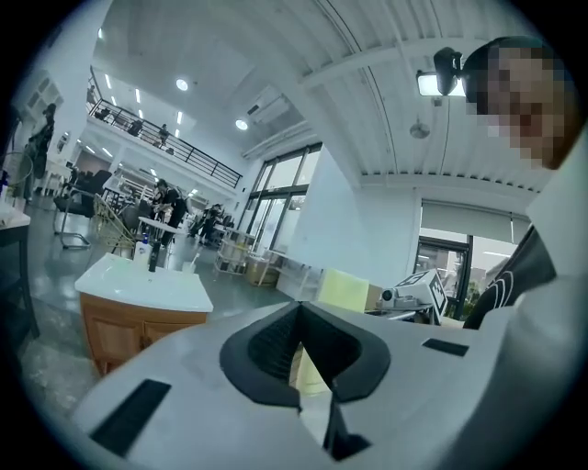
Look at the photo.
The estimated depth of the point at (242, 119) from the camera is 417.8 cm.
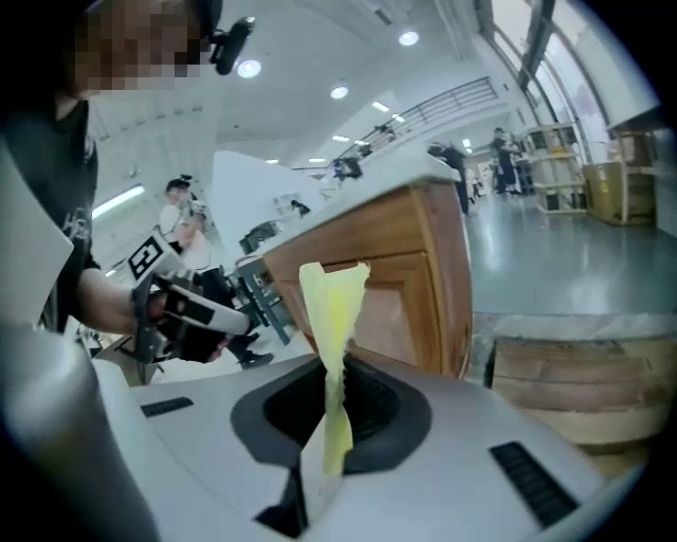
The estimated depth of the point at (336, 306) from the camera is 8.7 cm.
